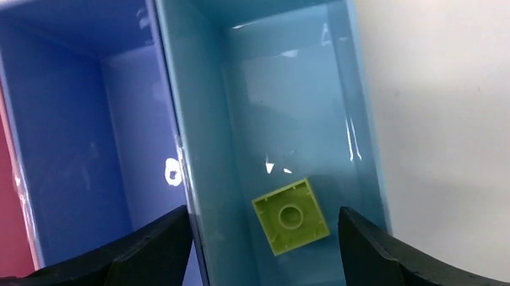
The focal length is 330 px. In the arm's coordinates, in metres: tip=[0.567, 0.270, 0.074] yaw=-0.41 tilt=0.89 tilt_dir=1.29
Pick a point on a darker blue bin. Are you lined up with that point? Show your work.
Darker blue bin: pixel (85, 84)
Where the gripper would land if lowered vertically: (277, 206)
Offset right in the image ≈ -0.116 m
Offset up in the image ≈ 0.071 m
Image right, in the arm's axes = (cos(yaw), sin(yaw)) = (cos(-0.41), sin(-0.41)) = (0.917, -0.399)
Image up, in the arm's axes = (-sin(yaw), cos(yaw)) = (0.399, 0.917)
Move = offset right × image right + offset up × image up = -0.116 × (0.917, -0.399) + 0.071 × (0.399, 0.917) = (-0.078, 0.111) m
Target = tip + move = (0.567, 0.270) + (-0.078, 0.111) = (0.489, 0.381) m
Distance to move = √((-0.078)² + 0.111²) = 0.136 m
Lined up (within 0.02 m)? 0.136 ≥ 0.02, so no
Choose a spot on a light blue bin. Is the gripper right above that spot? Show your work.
Light blue bin: pixel (263, 49)
Where the gripper would land if lowered vertically: (277, 206)
Offset right in the image ≈ -0.010 m
Offset up in the image ≈ 0.091 m
Image right, in the arm's axes = (cos(yaw), sin(yaw)) = (cos(-0.41), sin(-0.41)) = (0.917, -0.399)
Image up, in the arm's axes = (-sin(yaw), cos(yaw)) = (0.399, 0.917)
Move = offset right × image right + offset up × image up = -0.010 × (0.917, -0.399) + 0.091 × (0.399, 0.917) = (0.027, 0.087) m
Target = tip + move = (0.567, 0.270) + (0.027, 0.087) = (0.594, 0.357) m
Distance to move = √(0.027² + 0.087²) = 0.091 m
Lined up (within 0.02 m)? 0.091 ≥ 0.02, so no
